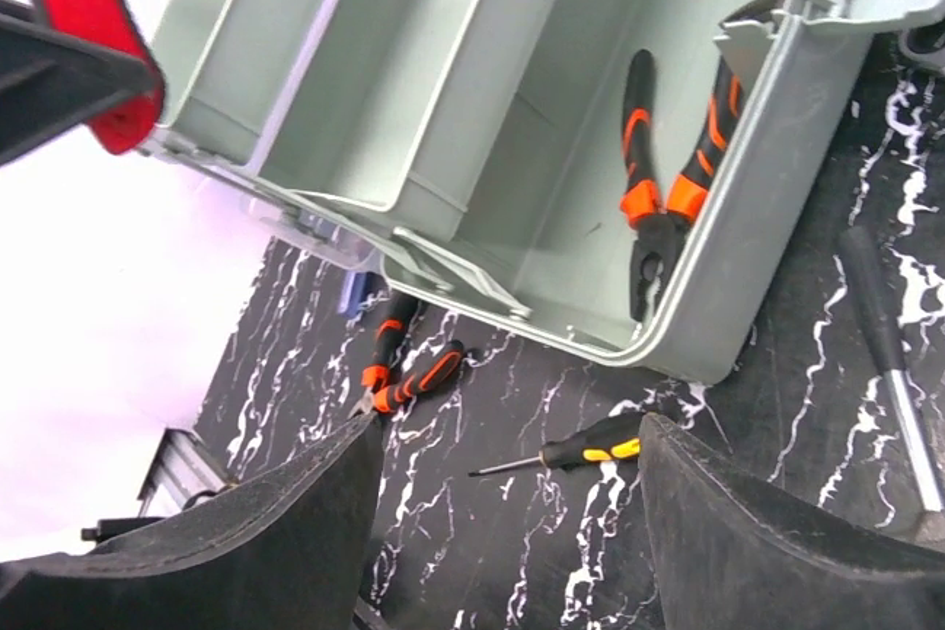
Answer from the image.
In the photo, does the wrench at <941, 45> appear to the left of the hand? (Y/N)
N

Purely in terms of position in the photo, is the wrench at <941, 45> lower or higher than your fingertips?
higher

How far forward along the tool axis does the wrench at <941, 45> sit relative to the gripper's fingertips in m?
0.24 m

